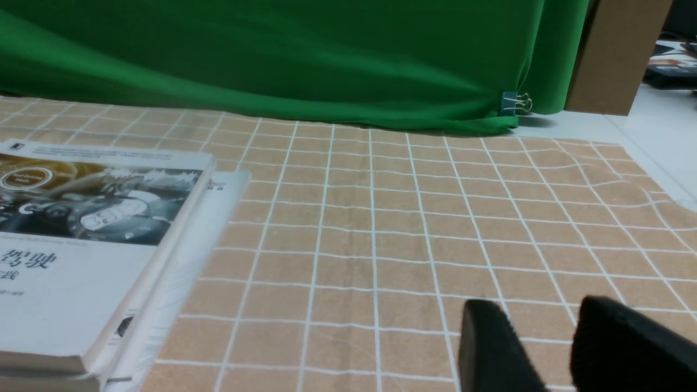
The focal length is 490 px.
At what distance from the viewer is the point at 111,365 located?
263 mm

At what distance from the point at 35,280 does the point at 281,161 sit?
0.248m

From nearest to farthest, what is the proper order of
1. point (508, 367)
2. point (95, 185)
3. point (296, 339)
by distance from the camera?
point (508, 367) < point (296, 339) < point (95, 185)

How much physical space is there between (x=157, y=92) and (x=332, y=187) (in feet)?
0.913

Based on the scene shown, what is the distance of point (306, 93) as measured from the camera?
0.600 meters

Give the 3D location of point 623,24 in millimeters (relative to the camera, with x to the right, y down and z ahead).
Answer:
(321, -219, 601)

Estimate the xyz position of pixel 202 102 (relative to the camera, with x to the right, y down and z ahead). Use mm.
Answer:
(-187, -124, 595)

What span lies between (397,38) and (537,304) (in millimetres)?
351

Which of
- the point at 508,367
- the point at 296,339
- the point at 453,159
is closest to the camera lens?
the point at 508,367

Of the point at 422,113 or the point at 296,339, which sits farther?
the point at 422,113

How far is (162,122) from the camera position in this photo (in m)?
0.556

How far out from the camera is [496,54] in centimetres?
56.8

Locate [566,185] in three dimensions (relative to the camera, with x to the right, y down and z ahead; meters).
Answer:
(0.201, -0.019, 0.482)

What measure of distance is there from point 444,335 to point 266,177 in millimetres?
236

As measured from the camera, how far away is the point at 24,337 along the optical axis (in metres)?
0.257

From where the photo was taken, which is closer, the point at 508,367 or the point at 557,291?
the point at 508,367

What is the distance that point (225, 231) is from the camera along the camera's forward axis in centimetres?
38.9

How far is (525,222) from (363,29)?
289 millimetres

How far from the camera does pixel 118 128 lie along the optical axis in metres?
0.537

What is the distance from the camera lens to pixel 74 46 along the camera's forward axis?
58.0 centimetres

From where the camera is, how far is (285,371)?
0.280 metres

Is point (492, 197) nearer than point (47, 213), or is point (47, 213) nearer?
point (47, 213)

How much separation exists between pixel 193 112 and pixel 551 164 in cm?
40.6
